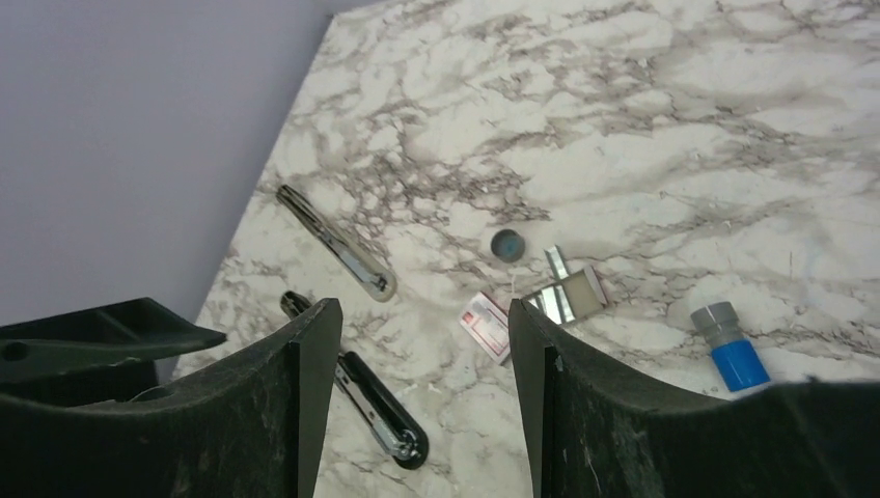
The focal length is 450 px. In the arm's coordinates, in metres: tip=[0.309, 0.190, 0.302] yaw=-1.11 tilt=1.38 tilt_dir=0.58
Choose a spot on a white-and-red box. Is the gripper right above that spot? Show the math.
White-and-red box: pixel (484, 316)
Going straight down, the gripper lands at: (622, 407)
Gap right in the picture ≈ -0.113 m
Gap up in the picture ≈ 0.093 m
Picture right, in the arm's axes = (cos(yaw), sin(yaw)) = (cos(-1.11), sin(-1.11)) = (0.445, -0.896)
Picture up, in the arm's axes = (-sin(yaw), cos(yaw)) = (0.896, 0.445)
Move = gap right × picture right + gap up × picture up = -0.113 × (0.445, -0.896) + 0.093 × (0.896, 0.445) = (0.033, 0.143) m
New position = tip + move = (0.309, 0.190) + (0.033, 0.143) = (0.342, 0.333) m
Distance to move = √(0.033² + 0.143²) = 0.147 m
Lined up (within 0.02 m)? 0.147 ≥ 0.02, so no
